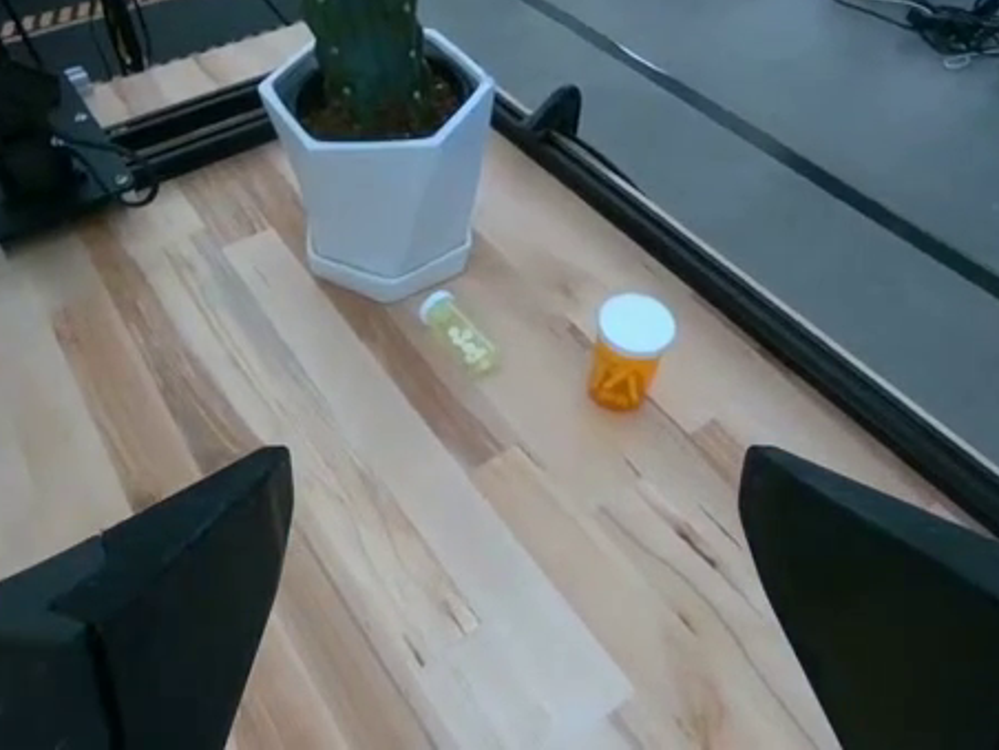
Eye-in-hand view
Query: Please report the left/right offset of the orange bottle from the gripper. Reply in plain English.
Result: Roughly 9 cm right.
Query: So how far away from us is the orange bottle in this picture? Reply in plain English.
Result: Depth: 42 cm.
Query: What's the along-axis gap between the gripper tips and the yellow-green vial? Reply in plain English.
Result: I'd say 38 cm.
